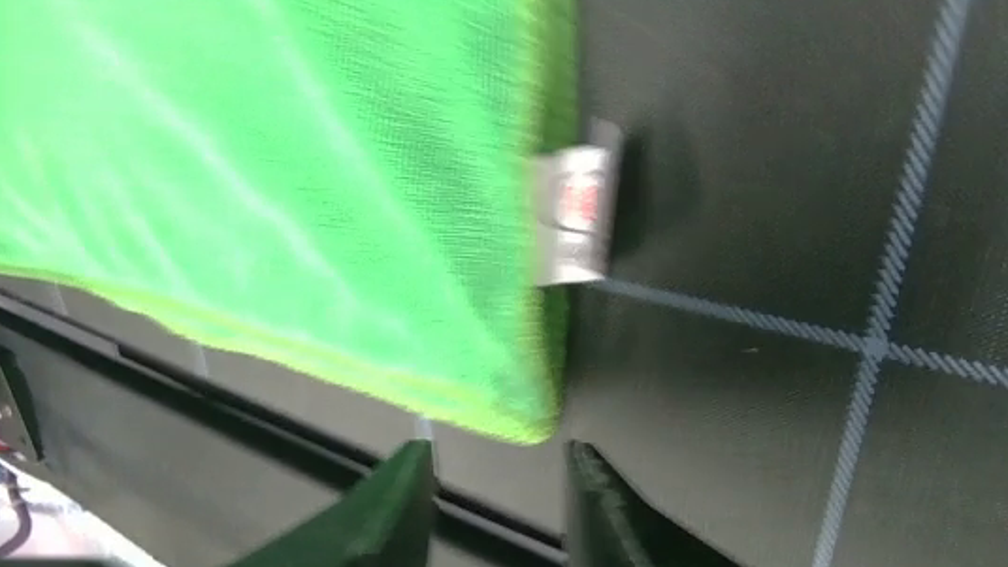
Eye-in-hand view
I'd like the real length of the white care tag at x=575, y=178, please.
Around 26 mm long.
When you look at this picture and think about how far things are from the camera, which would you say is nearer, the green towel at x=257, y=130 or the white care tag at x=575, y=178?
The white care tag is nearer the lens.
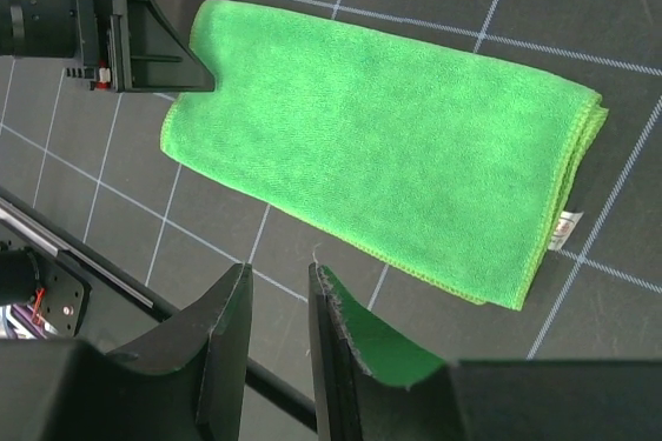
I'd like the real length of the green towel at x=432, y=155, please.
Around 277 mm long.
